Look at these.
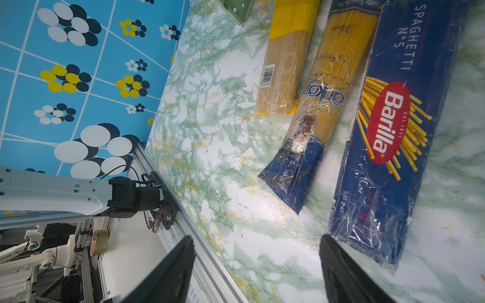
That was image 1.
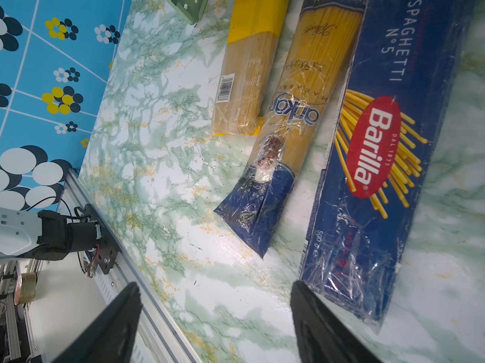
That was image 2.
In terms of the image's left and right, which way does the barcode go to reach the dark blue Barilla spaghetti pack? right
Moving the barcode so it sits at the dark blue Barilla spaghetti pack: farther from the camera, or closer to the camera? closer
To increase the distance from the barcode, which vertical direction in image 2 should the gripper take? down
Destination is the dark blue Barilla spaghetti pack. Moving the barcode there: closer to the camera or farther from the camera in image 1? closer
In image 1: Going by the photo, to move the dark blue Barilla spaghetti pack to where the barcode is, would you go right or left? left
